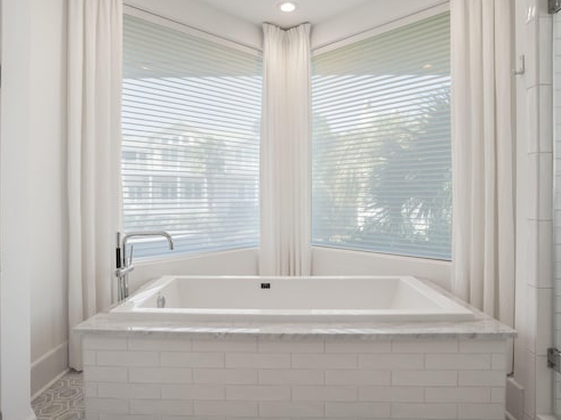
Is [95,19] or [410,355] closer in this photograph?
[410,355]

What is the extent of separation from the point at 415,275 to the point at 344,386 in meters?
1.29

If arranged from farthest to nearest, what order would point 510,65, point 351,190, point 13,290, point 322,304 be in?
1. point 351,190
2. point 322,304
3. point 510,65
4. point 13,290

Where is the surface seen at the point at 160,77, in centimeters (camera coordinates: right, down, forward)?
(-89, -99, 284)

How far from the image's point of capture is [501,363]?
1.70 m

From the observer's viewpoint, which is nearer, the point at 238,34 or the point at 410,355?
the point at 410,355

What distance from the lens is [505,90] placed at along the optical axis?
2.15 metres

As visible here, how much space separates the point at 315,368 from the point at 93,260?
1486 mm

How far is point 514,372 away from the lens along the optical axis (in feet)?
6.38

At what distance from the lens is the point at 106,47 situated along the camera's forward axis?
93.4 inches

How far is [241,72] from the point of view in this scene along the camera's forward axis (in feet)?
10.9

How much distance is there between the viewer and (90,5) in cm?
231

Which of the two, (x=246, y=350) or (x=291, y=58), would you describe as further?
(x=291, y=58)

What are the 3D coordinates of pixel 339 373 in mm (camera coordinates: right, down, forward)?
(262, 724, 1724)

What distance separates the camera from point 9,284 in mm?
1435

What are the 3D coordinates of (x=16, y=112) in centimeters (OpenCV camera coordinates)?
(-102, -38, 146)

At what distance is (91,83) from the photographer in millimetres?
2310

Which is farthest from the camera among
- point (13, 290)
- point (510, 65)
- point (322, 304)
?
point (322, 304)

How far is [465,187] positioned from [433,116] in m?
0.62

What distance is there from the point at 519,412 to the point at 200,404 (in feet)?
4.90

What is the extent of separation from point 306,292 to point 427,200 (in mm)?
1084

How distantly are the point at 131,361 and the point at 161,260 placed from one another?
116 cm

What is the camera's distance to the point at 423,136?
2.78 metres
